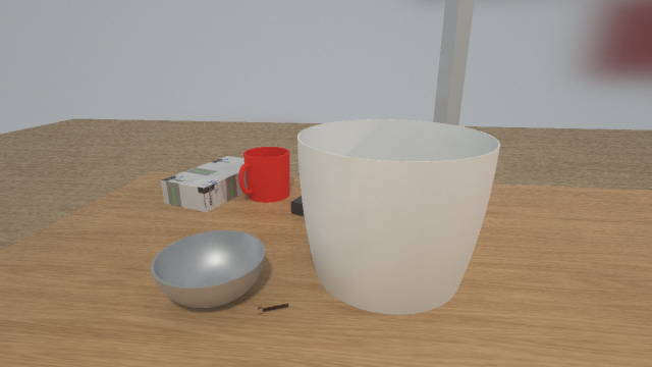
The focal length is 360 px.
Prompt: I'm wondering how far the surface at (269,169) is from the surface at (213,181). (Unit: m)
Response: 0.11m

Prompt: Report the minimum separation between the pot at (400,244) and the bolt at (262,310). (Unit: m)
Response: 0.05m

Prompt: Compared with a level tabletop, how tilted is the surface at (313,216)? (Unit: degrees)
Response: 84 deg

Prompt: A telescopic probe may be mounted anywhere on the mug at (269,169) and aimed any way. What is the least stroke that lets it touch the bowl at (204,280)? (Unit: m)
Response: 0.21m

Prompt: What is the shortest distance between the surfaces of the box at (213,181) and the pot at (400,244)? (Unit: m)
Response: 0.25m

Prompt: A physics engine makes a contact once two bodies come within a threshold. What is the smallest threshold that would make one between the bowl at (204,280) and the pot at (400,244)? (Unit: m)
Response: 0.06m

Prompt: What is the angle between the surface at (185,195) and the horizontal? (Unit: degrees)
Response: 90 deg

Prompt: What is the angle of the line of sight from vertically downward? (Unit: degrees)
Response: 70 deg

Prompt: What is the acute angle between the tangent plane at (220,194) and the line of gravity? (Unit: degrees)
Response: 0 deg

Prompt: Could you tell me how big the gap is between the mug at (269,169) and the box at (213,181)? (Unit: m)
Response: 0.01m

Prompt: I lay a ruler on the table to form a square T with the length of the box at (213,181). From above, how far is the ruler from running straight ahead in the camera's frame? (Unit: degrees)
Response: 66 deg

